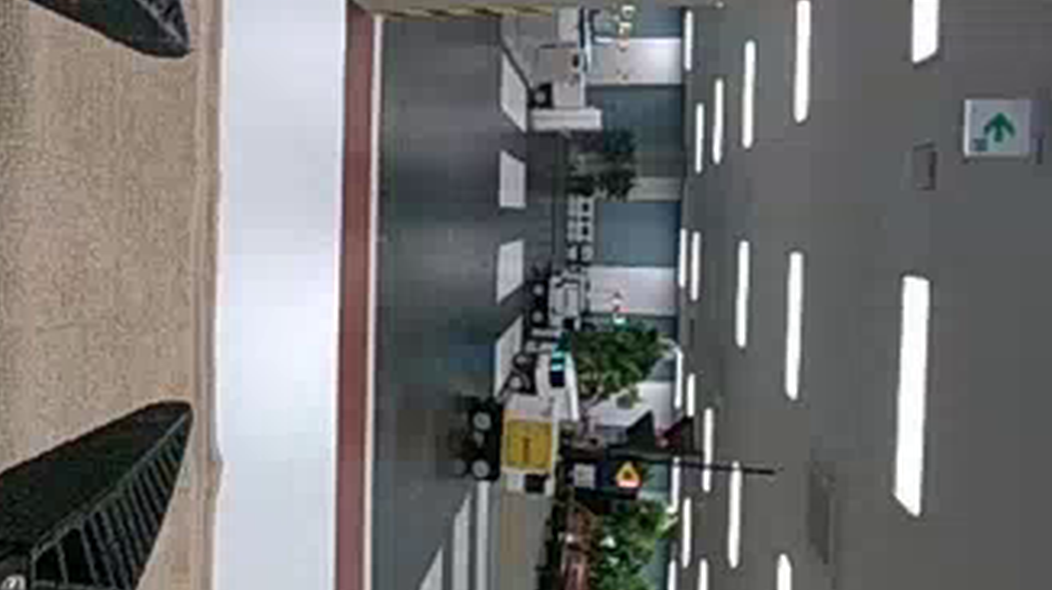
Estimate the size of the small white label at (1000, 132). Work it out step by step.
Real size ≈ 21.4 cm
Opposite edges: (1000, 101), (1000, 156)
Size in pixels = 156 - 101 = 55 px
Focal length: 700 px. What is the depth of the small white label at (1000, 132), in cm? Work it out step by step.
Distance = focal length * real size / size in pixels = 700 * 21.4 / 55 = 272.4 cm
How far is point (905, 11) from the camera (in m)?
4.019
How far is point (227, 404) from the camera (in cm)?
47.1
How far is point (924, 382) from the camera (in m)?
3.666
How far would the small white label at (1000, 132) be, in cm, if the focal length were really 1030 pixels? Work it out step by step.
Distance = focal length * real size / size in pixels = 1030 * 21.4 / 55 = 400.8 cm
